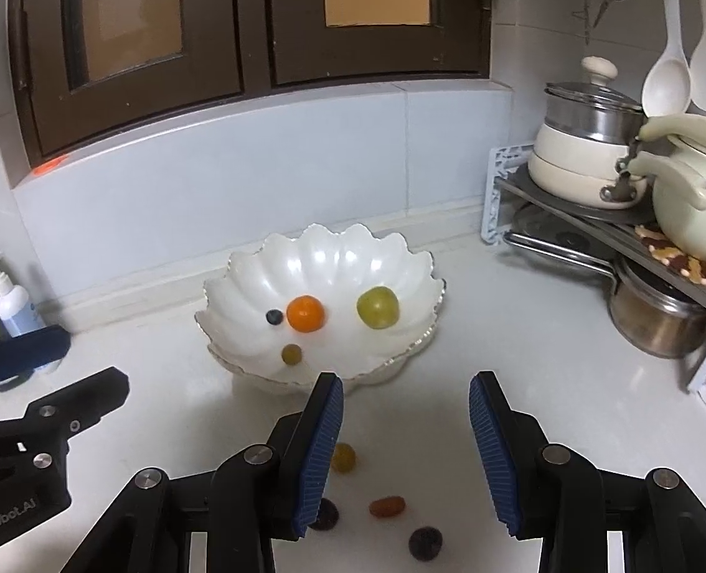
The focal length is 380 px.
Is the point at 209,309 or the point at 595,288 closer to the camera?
the point at 209,309

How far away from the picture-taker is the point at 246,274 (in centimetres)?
50.1

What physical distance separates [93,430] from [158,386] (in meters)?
0.108

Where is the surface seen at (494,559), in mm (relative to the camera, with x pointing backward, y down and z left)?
(-232, 217, -103)

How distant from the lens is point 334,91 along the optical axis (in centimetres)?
48.4

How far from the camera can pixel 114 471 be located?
1.037ft

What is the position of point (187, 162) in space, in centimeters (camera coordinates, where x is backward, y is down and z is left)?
(-45.0, -15.8, 21.9)

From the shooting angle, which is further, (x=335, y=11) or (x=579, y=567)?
(x=335, y=11)

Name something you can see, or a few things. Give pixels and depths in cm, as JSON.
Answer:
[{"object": "white scalloped bowl", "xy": [307, 256], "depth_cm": 53.6}, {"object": "rack", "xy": [617, 223], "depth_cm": 37.8}]

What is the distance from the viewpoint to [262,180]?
49.6 centimetres

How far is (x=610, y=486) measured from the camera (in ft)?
0.200

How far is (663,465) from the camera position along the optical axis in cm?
25.2

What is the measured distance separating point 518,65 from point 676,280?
1.333 feet

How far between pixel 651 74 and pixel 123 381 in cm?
56.9

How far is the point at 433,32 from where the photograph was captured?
492 millimetres

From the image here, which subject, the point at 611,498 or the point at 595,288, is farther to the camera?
the point at 595,288

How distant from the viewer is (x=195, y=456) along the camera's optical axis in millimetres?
337

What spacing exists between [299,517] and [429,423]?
309 millimetres
